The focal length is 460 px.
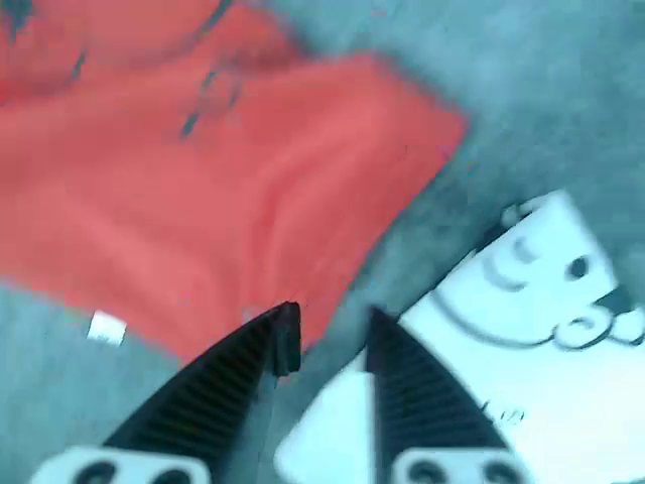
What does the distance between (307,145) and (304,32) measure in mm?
43

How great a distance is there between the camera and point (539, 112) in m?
0.195

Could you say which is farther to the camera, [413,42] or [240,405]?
[413,42]

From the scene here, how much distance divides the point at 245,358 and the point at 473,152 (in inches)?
5.44

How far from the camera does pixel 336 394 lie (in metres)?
0.201

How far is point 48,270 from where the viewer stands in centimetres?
19.7

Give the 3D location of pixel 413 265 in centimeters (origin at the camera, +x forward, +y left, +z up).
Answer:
(21.1, -4.4, -1.3)

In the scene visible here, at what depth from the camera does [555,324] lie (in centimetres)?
20.5

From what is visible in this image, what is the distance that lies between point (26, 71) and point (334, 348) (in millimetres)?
172

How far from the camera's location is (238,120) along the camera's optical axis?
186 mm

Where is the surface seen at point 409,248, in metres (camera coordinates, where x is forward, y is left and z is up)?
(0.208, -0.042, -0.005)

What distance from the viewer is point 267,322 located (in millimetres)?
124

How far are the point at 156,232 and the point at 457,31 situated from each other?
147 mm

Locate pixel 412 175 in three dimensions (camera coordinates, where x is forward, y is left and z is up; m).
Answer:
(0.197, -0.041, 0.026)

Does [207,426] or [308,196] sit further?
[308,196]

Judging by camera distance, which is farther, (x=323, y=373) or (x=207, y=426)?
(x=323, y=373)

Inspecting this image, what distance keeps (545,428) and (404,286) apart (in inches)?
3.81

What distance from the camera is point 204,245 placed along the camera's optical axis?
197 mm

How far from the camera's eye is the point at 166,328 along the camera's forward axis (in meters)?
0.209

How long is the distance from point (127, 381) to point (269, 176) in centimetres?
11.8

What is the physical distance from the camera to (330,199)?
0.639 ft
